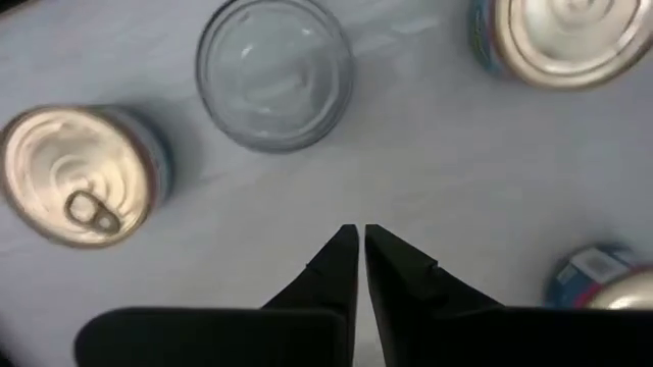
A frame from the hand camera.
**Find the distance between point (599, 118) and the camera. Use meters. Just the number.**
0.215

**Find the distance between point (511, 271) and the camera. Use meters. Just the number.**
0.252

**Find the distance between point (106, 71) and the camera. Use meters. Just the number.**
0.213

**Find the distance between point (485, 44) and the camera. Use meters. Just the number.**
0.183

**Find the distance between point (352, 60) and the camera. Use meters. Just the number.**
0.208

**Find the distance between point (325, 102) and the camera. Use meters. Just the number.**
0.214

